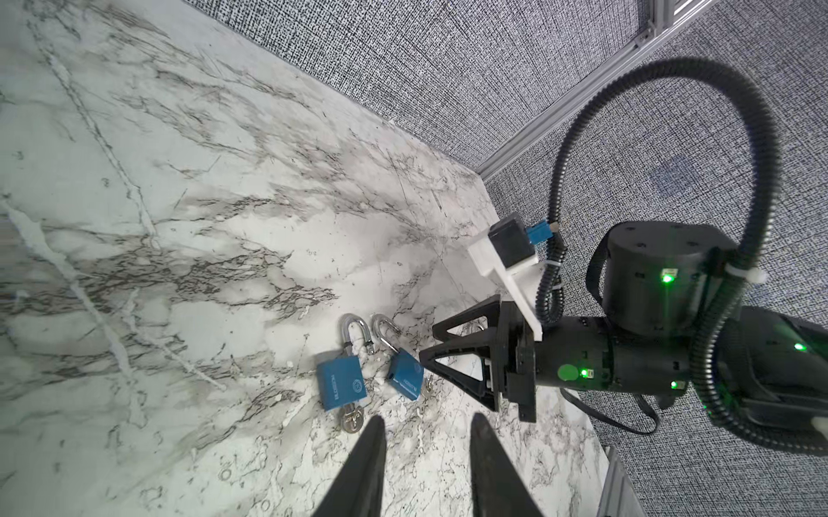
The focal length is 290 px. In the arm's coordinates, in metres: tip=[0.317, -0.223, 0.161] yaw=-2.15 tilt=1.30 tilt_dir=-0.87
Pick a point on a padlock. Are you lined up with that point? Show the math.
Padlock: at (403, 370)
Going straight down, the gripper lands at: (242, 481)
Gap right in the image ≈ 0.112 m
Gap up in the image ≈ 0.090 m
Image right, in the arm's axes = (cos(yaw), sin(yaw)) = (cos(-2.15), sin(-2.15)) = (-0.547, -0.837)
Image up, in the arm's axes = (-sin(yaw), cos(yaw)) = (0.837, -0.547)
Move = gap right × image right + gap up × image up = 0.112 × (-0.547, -0.837) + 0.090 × (0.837, -0.547) = (0.014, -0.143) m
New position = tip + move = (0.317, -0.223) + (0.014, -0.143) = (0.331, -0.366) m
Distance to move = √(0.014² + (-0.143)²) = 0.144 m
Lined up (within 0.02 m)? 0.144 ≥ 0.02, so no
